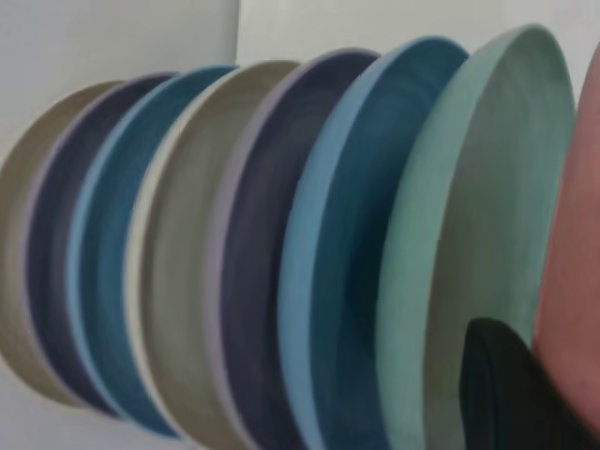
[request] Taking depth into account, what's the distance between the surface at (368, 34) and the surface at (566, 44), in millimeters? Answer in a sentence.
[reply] In the real scene, the surface at (368, 34) and the surface at (566, 44) are separated by 132 mm, point to point.
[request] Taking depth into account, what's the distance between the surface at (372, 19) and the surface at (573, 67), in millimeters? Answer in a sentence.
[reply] In the real scene, the surface at (372, 19) and the surface at (573, 67) are separated by 138 mm, point to point.
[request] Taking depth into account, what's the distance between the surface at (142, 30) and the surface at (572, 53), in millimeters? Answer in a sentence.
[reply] In the real scene, the surface at (142, 30) and the surface at (572, 53) are separated by 316 mm, point to point.
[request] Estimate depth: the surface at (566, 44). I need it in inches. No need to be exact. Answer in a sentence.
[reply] The camera is separated from the surface at (566, 44) by 13 in.
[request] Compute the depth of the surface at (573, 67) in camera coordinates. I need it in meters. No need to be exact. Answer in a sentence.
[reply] The z-distance from the camera to the surface at (573, 67) is 0.33 m.
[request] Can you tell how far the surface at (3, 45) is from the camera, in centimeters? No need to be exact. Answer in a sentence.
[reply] The distance from the camera to the surface at (3, 45) is 40 cm.
